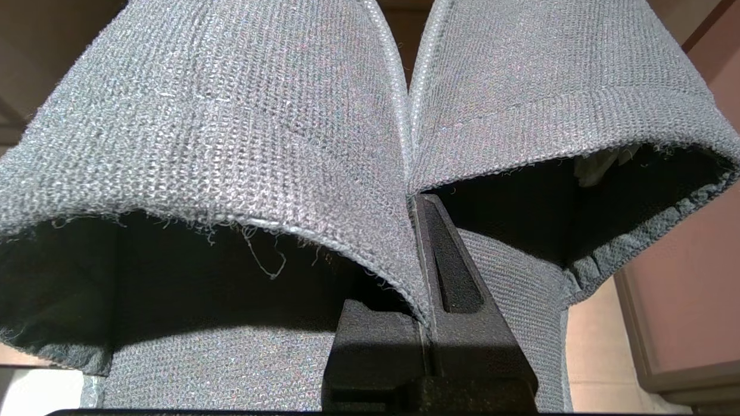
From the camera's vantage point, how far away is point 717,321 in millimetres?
481

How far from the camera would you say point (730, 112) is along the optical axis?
1.758 feet

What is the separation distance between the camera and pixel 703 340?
0.495m

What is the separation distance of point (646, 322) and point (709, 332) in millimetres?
101

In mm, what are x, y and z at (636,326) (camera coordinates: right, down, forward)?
(427, 190, 604)

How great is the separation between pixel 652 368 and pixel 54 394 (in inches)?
30.47

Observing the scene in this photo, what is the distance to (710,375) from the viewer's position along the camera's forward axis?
47.8 centimetres

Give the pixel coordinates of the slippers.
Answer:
(229, 141)

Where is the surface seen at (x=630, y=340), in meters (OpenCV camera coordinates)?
(0.422, 0.215, 0.610)

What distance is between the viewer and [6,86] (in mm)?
710

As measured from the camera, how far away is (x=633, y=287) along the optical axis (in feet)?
2.065

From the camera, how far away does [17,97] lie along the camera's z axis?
73.2 cm

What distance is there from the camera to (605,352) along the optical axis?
1.982 ft

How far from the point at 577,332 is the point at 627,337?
7.8 cm
